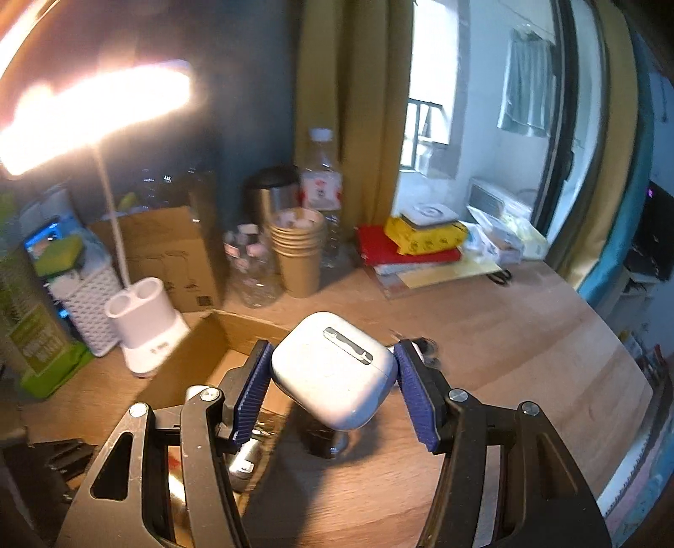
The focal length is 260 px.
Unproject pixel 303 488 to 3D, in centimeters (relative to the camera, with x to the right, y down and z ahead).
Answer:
(-2.6, 19.0, 17.3)

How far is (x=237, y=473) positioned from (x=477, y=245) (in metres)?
0.524

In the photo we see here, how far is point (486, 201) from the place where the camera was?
1.956 m

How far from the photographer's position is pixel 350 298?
1.263ft

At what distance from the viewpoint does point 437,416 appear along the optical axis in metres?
0.068

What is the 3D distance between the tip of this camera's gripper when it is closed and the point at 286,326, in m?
0.222

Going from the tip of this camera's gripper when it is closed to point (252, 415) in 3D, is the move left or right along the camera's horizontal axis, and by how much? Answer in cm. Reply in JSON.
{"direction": "left", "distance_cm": 3.0}

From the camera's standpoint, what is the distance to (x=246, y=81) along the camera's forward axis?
0.274 m

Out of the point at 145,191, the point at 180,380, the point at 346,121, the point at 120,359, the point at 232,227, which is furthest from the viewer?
the point at 232,227

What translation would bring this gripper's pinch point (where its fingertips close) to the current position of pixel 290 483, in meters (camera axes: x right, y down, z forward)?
(-0.039, 0.150, 0.047)

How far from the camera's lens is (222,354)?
279mm

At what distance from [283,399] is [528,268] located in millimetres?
532

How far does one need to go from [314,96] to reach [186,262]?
0.292m

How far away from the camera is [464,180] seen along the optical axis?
207.2 centimetres

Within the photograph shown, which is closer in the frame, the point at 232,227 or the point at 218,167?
the point at 218,167

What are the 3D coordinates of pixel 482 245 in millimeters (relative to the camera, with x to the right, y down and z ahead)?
(300, -60, 461)

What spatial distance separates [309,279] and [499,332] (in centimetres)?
29.1

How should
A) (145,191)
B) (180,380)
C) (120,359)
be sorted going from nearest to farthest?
(180,380)
(120,359)
(145,191)

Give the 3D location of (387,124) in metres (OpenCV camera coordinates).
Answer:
(0.087, -0.244, 0.363)

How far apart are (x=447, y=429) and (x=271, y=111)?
40.0cm

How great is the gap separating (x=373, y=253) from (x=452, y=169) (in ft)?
6.853

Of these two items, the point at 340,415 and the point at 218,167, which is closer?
the point at 340,415

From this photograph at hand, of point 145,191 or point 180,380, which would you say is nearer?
point 180,380

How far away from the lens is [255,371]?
92 millimetres

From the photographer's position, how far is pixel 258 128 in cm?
32.5

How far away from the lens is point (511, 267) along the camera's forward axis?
44.6 cm

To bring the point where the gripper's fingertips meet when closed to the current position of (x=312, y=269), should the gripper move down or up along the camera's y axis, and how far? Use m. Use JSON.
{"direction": "up", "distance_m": 0.044}
